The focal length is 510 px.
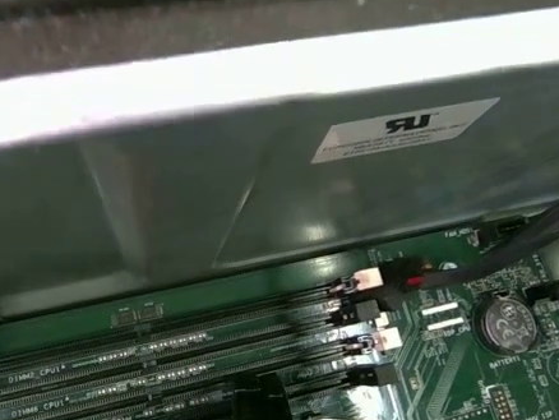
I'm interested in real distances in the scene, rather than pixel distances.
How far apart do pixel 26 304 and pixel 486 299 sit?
0.548ft

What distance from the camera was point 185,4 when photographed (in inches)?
1.54

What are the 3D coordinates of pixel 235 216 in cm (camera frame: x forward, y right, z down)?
(11.4, -1.0, 0.1)

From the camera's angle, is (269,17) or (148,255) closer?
(269,17)

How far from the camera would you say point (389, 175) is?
0.379 feet

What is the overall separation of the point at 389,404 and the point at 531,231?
0.268 ft

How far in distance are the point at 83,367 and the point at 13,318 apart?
0.029 metres

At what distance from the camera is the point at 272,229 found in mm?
136

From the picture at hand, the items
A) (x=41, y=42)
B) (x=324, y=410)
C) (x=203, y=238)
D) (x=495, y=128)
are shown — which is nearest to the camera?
(x=41, y=42)

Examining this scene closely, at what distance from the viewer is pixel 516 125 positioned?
104 mm

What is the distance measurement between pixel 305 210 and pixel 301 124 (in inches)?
2.04

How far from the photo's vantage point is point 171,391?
0.548ft

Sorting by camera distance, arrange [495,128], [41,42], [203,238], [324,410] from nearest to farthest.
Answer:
1. [41,42]
2. [495,128]
3. [203,238]
4. [324,410]

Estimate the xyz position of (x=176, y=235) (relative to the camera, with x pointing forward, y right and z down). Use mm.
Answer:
(118, -24, 6)

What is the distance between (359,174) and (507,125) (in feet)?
0.098

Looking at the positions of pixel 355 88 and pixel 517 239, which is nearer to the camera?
pixel 355 88

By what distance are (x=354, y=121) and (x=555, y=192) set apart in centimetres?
15.2

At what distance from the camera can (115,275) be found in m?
0.149

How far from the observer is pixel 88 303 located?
17.0cm

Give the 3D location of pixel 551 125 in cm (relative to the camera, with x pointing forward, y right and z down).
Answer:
(11.1, 5.8, -1.8)

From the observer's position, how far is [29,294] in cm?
15.4

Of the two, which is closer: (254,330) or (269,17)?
(269,17)

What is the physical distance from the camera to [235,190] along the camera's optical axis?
0.318 feet
